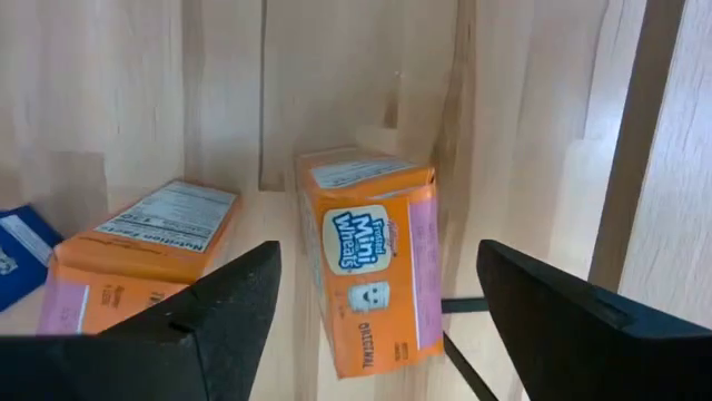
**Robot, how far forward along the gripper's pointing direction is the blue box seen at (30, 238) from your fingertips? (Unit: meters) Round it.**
~0.07m

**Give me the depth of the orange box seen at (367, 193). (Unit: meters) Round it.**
~0.12m

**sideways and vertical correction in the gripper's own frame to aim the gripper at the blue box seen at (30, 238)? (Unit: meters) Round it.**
left 0.18m, down 0.03m

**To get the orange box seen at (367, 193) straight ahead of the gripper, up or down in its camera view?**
up

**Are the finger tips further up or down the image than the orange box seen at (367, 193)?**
down

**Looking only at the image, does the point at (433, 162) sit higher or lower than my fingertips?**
higher

